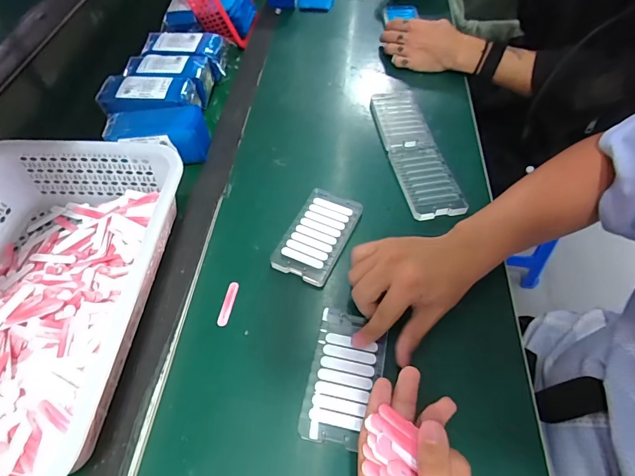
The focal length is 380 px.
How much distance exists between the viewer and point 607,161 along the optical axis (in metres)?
0.39

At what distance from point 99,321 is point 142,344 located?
5.0 centimetres

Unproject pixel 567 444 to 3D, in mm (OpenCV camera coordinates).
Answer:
(241, 198, 370)

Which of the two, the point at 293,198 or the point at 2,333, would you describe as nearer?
the point at 2,333

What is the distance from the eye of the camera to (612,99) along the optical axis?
22.27 inches

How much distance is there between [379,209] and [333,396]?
0.24 metres

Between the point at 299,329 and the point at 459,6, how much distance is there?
1.15 meters

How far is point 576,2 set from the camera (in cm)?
64.8

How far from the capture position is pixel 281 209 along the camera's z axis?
0.48 m

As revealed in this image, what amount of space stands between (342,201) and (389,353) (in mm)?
198

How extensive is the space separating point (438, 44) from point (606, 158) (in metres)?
0.36

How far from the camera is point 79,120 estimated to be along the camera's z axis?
6.204ft

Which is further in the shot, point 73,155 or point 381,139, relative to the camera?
point 381,139

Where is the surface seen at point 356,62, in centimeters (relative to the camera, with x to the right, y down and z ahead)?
(7.0, -31.4, 69.0)

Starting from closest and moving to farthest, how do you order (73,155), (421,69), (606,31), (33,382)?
(33,382) → (73,155) → (606,31) → (421,69)

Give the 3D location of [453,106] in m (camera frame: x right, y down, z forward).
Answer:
(0.213, -0.207, 0.603)

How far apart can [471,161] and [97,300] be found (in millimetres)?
490

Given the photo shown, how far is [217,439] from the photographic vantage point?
344mm

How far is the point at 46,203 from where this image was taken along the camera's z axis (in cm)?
50.7

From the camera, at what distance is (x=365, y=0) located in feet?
2.74

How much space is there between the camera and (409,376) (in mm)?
305

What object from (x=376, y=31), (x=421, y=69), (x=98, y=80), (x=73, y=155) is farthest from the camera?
(x=98, y=80)

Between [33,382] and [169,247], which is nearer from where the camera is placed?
[33,382]
